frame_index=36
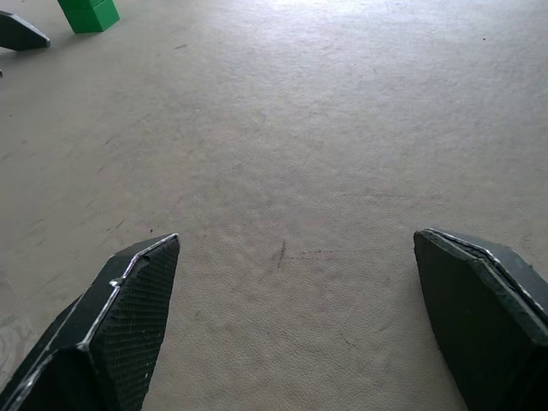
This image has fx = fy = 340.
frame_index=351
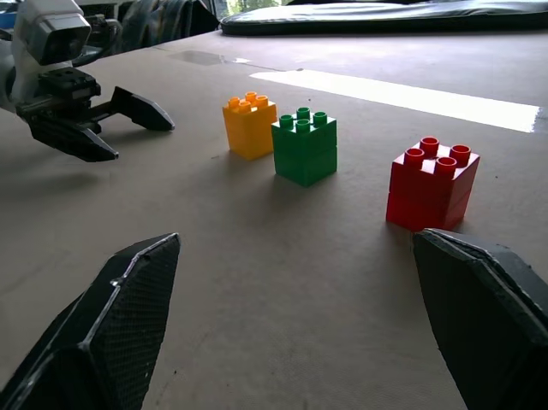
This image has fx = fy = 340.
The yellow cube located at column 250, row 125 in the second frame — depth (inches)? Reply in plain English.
Somewhere near 10.4 in.

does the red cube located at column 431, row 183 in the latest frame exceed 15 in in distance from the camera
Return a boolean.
False

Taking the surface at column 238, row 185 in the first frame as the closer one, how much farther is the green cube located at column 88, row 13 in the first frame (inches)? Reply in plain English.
5.4 in behind.

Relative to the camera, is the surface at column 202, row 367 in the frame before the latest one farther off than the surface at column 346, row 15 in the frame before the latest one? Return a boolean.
False

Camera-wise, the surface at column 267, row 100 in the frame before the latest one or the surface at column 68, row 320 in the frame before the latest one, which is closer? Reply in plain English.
the surface at column 68, row 320 in the frame before the latest one

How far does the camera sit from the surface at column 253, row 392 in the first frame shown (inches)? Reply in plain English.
Roughly 3.4 in.

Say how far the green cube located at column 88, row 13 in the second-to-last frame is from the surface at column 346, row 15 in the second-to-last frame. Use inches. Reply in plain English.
Approximately 8.1 in.

